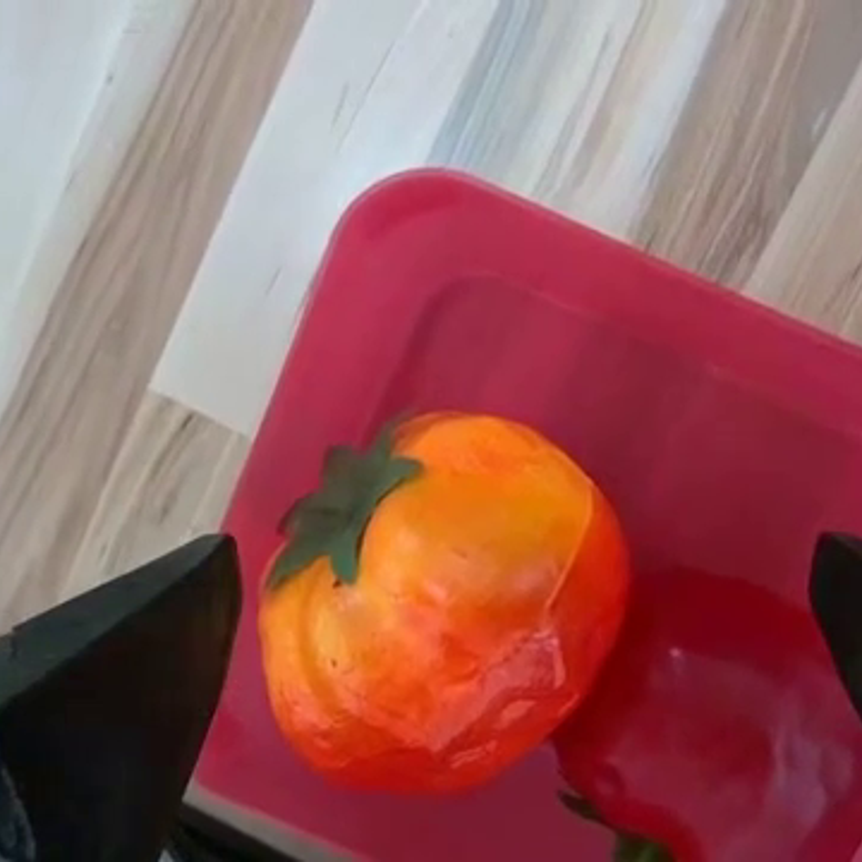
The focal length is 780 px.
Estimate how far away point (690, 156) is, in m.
0.197
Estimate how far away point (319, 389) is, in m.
0.210
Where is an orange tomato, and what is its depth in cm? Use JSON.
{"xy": [444, 595], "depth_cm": 12.8}
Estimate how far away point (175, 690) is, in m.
0.088
